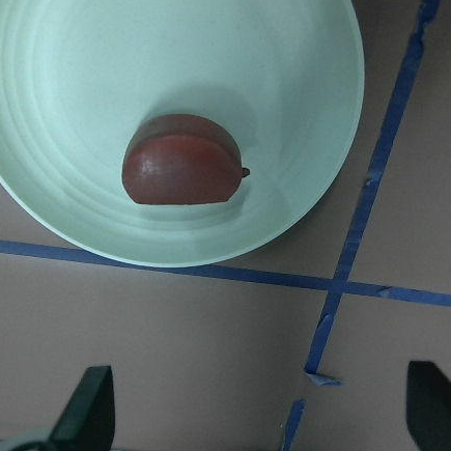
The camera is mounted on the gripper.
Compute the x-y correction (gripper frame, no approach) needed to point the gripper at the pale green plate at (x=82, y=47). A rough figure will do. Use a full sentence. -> In the gripper's own frame, pointing the fingers straight at the pale green plate at (x=82, y=47) calls for a shift of 0.08 m to the left and 0.13 m up.
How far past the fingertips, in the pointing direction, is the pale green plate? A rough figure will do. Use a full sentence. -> The along-axis distance from the fingertips to the pale green plate works out to 0.10 m.
